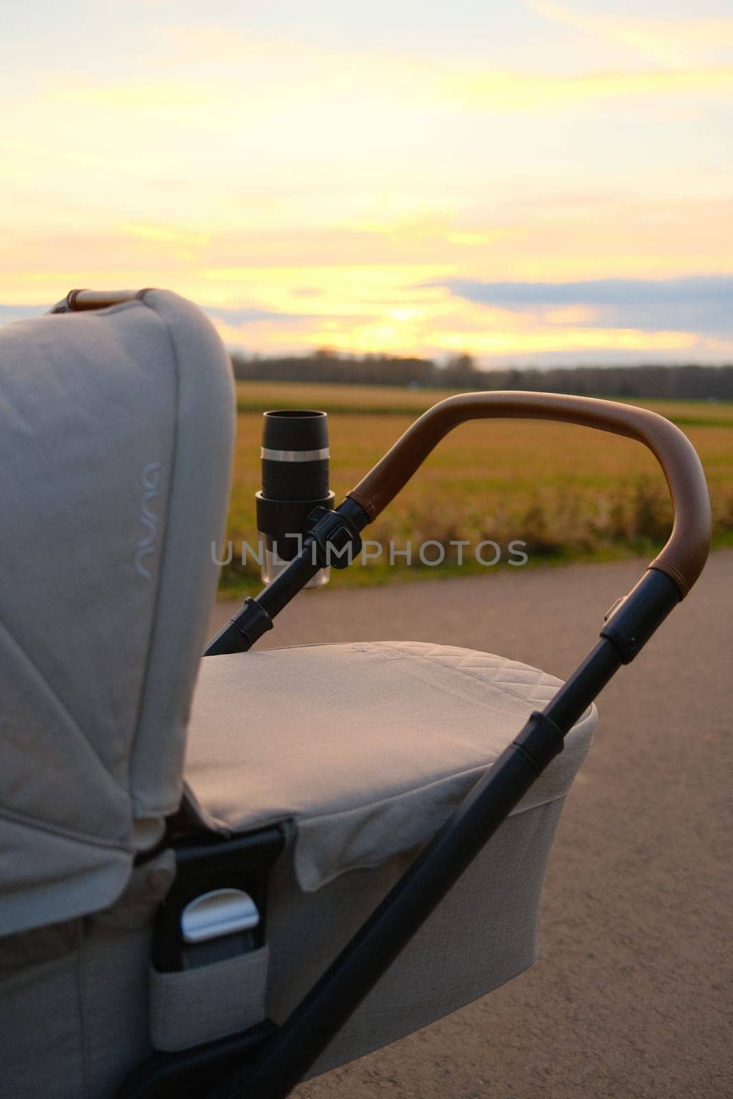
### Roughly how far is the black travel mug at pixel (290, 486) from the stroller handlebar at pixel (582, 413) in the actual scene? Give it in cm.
44.5 cm

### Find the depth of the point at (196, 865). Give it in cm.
112.8 cm

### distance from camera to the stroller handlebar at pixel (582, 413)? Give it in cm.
143.7 cm

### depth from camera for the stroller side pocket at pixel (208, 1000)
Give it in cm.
115.4 cm

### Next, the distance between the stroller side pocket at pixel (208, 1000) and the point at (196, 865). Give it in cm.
11.2 cm

